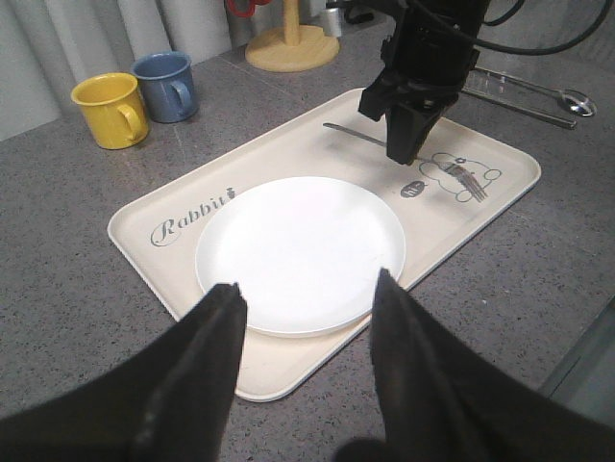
The distance from the camera to pixel (282, 122) is 0.601 m.
From where the picture was taken, pixel (471, 445) is about 0.068 m away.
Measured from the camera, pixel (138, 276) is 0.425 m away.
The z-distance from the camera to pixel (146, 35) is 0.675 m.
Between pixel (110, 45) and pixel (265, 244), the one lying at greater depth is pixel (110, 45).
From the lens, pixel (494, 166) is about 0.500 m away.
Pixel (494, 166) and pixel (110, 45) are 0.526 m apart.
A straight line from pixel (282, 122) to pixel (138, 276) would be 0.273 m long.
